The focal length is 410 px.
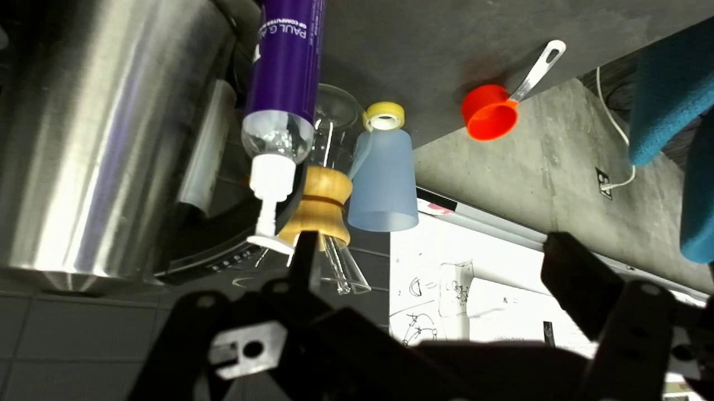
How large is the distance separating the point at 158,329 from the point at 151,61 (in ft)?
0.846

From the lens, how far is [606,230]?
145.5 centimetres

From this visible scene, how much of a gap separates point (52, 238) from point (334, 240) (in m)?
0.233

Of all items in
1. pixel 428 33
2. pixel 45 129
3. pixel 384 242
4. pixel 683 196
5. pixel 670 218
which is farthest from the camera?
pixel 670 218

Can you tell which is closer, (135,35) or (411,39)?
(135,35)

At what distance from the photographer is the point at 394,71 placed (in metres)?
0.418

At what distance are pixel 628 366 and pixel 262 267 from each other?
16.43 inches

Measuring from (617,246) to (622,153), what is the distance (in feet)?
1.694

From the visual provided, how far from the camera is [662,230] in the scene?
1.811m

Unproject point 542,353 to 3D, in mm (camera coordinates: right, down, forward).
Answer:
(41, 34, 91)

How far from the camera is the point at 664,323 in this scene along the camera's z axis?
0.093m

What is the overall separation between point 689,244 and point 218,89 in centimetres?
145.7

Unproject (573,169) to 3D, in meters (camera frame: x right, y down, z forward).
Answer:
(0.752, -0.108, 1.425)

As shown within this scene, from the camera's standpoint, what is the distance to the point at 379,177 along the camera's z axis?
1.565ft

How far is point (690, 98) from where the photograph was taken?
57.1 cm

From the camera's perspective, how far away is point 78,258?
236 mm

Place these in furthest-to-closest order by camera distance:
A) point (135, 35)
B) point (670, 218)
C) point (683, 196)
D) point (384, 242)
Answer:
point (670, 218) → point (683, 196) → point (384, 242) → point (135, 35)

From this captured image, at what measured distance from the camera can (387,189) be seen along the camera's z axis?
473 mm

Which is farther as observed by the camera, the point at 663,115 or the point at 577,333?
the point at 577,333

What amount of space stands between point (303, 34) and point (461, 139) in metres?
0.832

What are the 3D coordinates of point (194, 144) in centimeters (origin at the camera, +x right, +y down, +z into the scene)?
(-11.4, -3.9, 28.7)

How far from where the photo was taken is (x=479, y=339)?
0.859 metres

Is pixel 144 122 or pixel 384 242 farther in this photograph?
pixel 384 242
